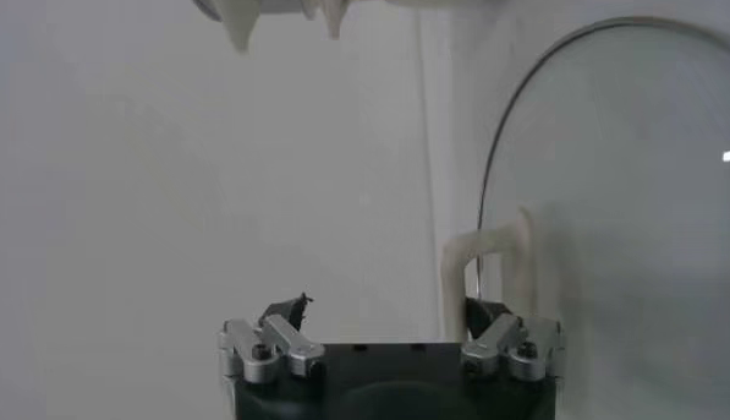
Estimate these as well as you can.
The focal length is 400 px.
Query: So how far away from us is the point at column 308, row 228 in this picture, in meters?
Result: Close to 0.559 meters.
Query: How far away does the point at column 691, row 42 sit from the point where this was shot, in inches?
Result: Looks like 5.7 inches.
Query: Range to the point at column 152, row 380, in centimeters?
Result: About 51.2 centimeters.
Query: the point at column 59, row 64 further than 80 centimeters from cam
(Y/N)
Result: N
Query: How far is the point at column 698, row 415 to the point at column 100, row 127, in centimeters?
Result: Somewhere around 64.7 centimeters.
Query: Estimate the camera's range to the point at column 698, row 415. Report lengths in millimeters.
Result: Its depth is about 147 millimeters.
